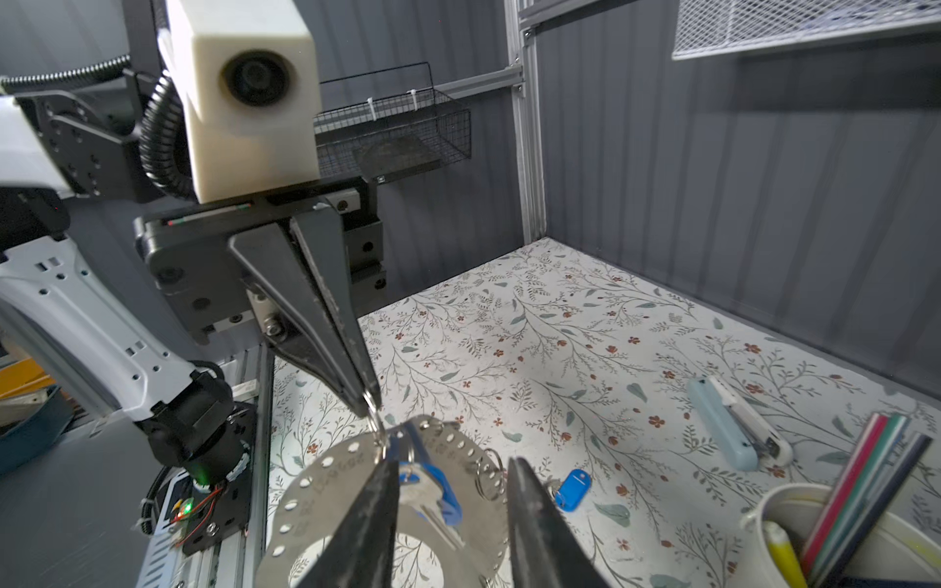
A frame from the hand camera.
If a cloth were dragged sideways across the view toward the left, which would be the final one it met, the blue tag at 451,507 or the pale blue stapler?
the blue tag
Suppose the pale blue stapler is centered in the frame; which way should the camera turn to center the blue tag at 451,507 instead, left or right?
left
